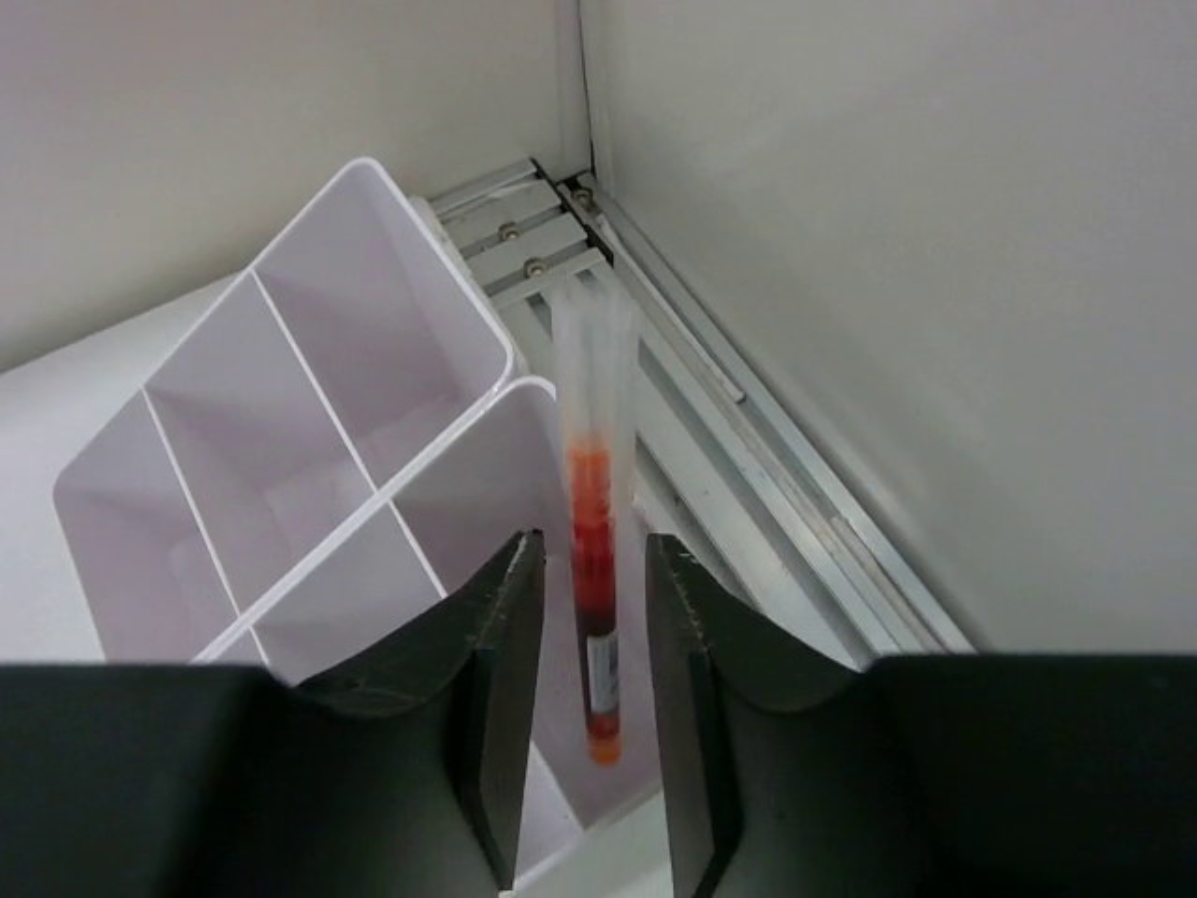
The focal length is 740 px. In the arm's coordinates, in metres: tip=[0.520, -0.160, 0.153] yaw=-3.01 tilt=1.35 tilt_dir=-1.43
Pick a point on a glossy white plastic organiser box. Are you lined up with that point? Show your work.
Glossy white plastic organiser box: pixel (412, 318)
Spot straight below the gripper: (607, 693)
Offset right in the picture ≈ -0.071 m
Offset up in the picture ≈ 0.123 m
Picture right, in the arm's axes = (cos(yaw), sin(yaw)) = (cos(-3.01), sin(-3.01)) = (-0.991, -0.131)
Picture up, in the arm's axes = (-sin(yaw), cos(yaw)) = (0.131, -0.991)
Move = offset right · picture right + offset up · picture up = -0.071 · (-0.991, -0.131) + 0.123 · (0.131, -0.991) = (0.086, -0.113) m
Target = tip + move = (0.520, -0.160) + (0.086, -0.113) = (0.606, -0.273) m
Distance to move = √(0.086² + (-0.113)²) = 0.142 m
Lined up (within 0.02 m)? 0.142 ≥ 0.02, so no
